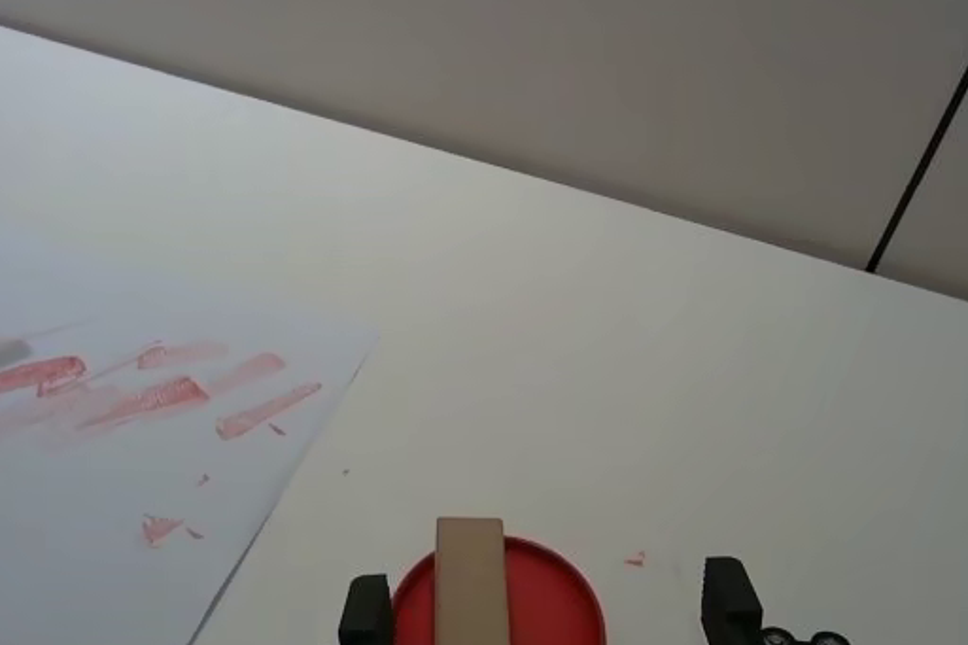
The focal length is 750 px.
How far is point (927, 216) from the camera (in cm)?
38.5
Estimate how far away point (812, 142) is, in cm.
38.2
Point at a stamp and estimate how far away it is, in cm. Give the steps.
Position in the image: (467, 613)
Endpoints: (433, 621), (507, 621)
Size in pixels = 507 - 433 = 74 px
True size ~ 1.9 cm
Depth = focal length * true size / size in pixels = 750 * 1.9 / 74 = 19.3 cm
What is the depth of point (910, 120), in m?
0.361
